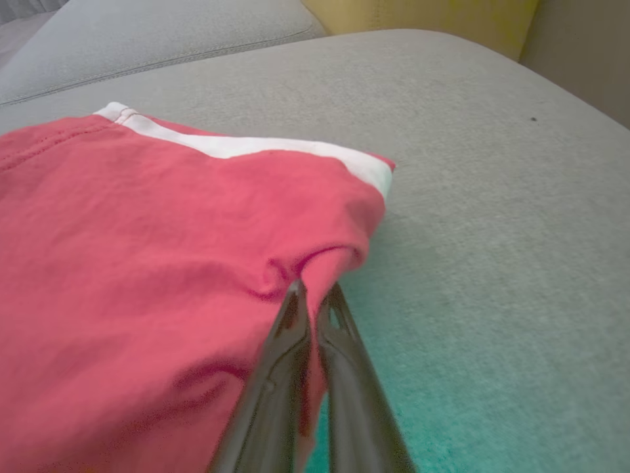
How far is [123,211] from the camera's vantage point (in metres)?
0.125

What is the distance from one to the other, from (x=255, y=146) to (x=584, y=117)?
0.231m

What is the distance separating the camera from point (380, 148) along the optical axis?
0.203 metres

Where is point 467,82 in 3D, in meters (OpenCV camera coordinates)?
(0.122, -0.123, 0.268)

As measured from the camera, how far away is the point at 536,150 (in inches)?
7.89

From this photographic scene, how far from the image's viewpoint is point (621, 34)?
0.433 metres

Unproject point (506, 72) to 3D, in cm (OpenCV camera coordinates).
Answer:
(16.1, -13.7, 27.9)

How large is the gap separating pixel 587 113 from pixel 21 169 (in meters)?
0.336

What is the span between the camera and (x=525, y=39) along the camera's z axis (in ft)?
1.824

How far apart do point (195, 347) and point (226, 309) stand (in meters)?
0.016

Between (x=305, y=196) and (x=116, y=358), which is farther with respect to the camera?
(x=305, y=196)

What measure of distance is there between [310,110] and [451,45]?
0.650 feet

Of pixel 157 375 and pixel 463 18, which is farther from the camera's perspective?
pixel 463 18

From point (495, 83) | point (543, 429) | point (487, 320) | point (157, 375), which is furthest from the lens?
point (495, 83)

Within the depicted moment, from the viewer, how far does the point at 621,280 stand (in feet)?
0.450

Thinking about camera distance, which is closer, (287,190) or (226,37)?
(287,190)

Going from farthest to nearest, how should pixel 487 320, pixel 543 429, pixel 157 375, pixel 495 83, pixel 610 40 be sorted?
1. pixel 610 40
2. pixel 495 83
3. pixel 487 320
4. pixel 543 429
5. pixel 157 375

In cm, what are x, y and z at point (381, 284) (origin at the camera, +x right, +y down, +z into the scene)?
(2.9, 2.1, 14.0)

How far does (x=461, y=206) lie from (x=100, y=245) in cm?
16.2

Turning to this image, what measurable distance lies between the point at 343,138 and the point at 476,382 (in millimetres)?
156

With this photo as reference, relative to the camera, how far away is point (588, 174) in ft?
0.604

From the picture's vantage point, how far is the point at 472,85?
0.865 ft

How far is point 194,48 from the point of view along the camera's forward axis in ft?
1.582
